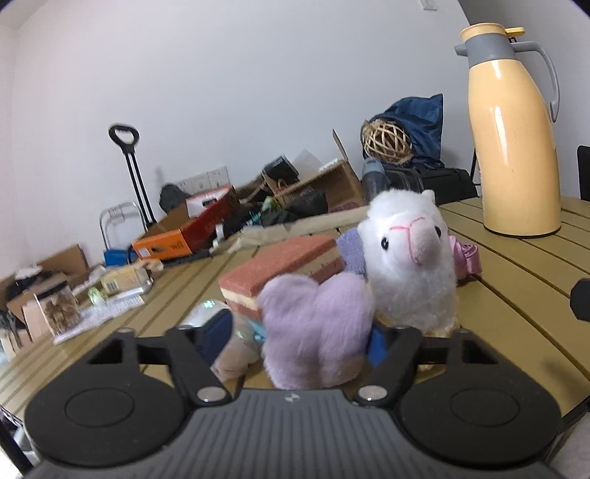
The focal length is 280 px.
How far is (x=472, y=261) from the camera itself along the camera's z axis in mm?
233

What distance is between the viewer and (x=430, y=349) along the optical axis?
8.4cm

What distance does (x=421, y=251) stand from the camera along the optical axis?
11.6 centimetres

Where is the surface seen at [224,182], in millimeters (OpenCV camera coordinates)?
(-304, -279, 1159)

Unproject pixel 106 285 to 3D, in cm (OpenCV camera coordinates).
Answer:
(-45.1, 9.5, 54.9)

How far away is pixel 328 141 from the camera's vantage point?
3.580 ft

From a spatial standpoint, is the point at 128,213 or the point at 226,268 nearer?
the point at 226,268

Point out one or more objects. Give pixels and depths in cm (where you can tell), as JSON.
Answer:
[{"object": "slatted wooden table", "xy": [516, 294], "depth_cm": 19.1}, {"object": "crumpled clear plastic bag", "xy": [236, 346]}, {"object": "white alpaca plush", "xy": [409, 265], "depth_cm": 12.0}, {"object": "jar", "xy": [60, 309], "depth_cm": 37.8}, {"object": "purple fluffy toy", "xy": [317, 331], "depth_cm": 11.8}, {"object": "pink-brown sponge", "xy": [283, 265], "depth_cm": 22.4}]

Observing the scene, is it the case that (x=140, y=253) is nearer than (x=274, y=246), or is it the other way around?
(x=274, y=246)

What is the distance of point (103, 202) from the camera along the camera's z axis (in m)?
1.182

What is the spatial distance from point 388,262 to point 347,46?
124.6cm

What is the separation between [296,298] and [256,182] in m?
0.973

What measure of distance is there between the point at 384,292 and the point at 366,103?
113.8 cm

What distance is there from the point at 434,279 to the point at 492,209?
1.006ft

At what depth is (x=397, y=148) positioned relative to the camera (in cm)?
92.7

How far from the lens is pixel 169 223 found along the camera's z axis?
909mm

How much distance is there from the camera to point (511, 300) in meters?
0.188

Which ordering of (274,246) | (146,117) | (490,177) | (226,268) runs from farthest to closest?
(146,117) > (226,268) > (490,177) > (274,246)
